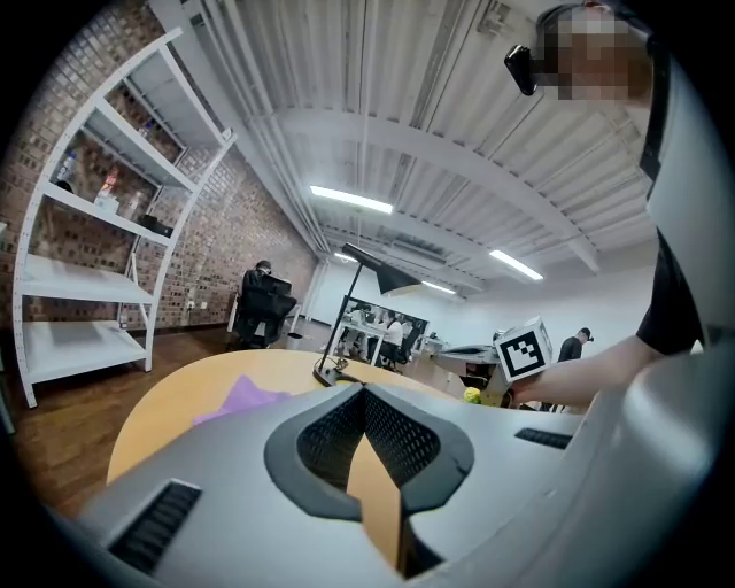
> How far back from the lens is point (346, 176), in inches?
101.6 in
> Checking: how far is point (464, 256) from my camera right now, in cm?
405.5 cm
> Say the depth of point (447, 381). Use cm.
357.3 cm
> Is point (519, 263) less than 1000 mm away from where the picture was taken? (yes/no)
No
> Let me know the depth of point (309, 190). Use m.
3.111 m
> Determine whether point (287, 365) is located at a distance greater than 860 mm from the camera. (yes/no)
No
